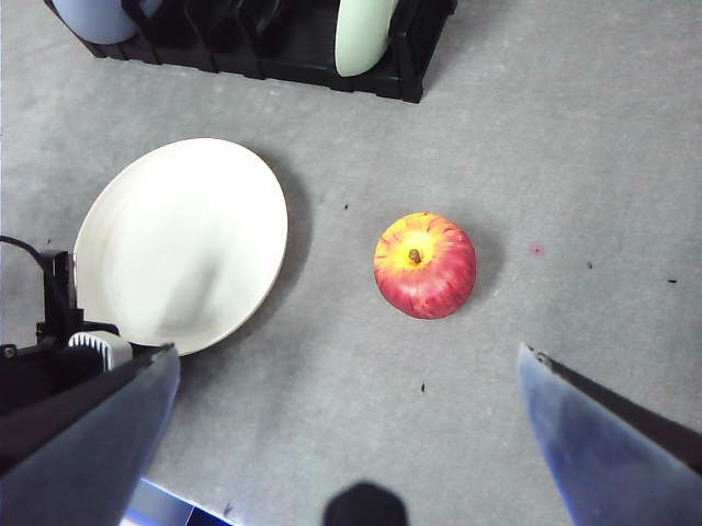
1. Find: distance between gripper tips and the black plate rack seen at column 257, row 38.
435 millimetres
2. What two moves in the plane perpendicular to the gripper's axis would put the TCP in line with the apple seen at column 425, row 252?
44 millimetres right and 41 millimetres down
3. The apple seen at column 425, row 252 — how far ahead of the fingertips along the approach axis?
194 millimetres
